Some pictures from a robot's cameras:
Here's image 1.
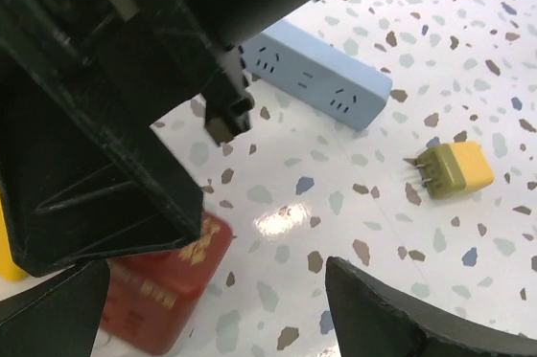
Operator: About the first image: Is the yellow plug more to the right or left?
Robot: right
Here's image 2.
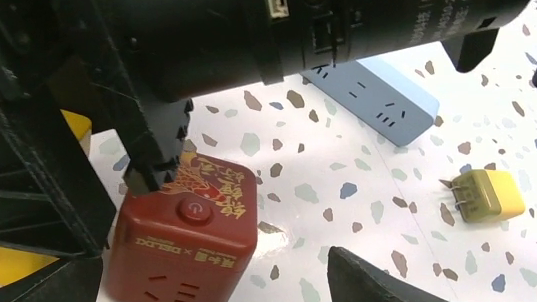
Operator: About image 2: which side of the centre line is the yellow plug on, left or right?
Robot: right
